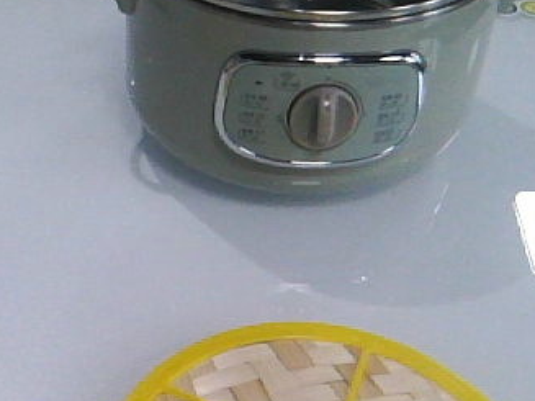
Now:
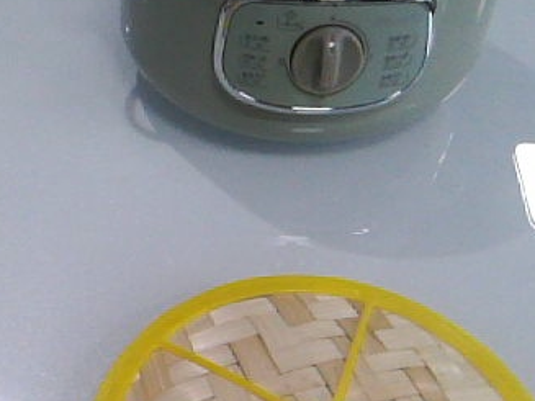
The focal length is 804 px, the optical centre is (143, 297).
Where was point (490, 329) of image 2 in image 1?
[484, 375]
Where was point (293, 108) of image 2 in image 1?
[292, 162]
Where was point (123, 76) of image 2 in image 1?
[129, 131]
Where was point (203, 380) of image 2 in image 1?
out of view
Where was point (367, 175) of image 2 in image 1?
[364, 226]
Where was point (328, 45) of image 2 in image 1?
[323, 103]
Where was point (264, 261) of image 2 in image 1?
[264, 308]
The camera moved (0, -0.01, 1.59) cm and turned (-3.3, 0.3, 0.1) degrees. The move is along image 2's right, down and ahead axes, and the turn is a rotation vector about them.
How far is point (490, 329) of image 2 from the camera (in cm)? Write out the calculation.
In image 1: (484, 375)
Lens distortion: small
Corrected for the turn = (484, 375) rotated by (3.3, -0.3, -0.1) degrees = (478, 328)
Disparity in x = 478 − 490 = -12 px
Pixels from centre = 478 − 143 = 335 px
Depth = (focal length × move right − pixels from centre × move ahead) ÷ disparity = (804 × 0 − 335 × 1.59) ÷ (-12) = (0 − 532.65) ÷ (-12) = -532.65 ÷ (-12) = 44.4 cm
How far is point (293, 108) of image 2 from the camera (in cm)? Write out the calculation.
In image 1: (292, 162)
Lens distortion: small
Corrected for the turn = (292, 162) rotated by (3.3, -0.3, -0.1) degrees = (289, 114)
Disparity in y = 114 − 108 = 6 px, too small to triangulate
Estimated depth ≈ 47.3 cm
